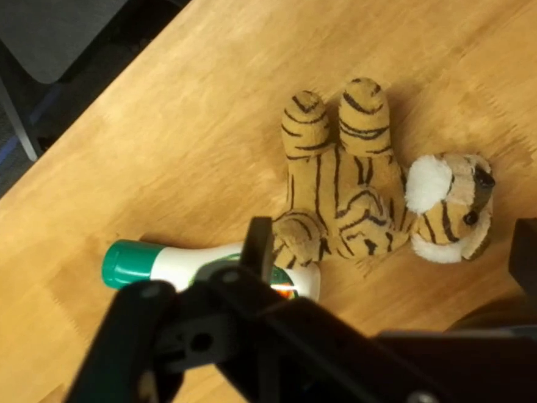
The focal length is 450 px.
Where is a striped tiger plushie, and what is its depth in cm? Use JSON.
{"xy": [363, 205], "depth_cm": 20.6}
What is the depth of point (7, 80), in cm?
116.5
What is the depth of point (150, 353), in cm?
8.9
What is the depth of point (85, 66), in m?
0.35
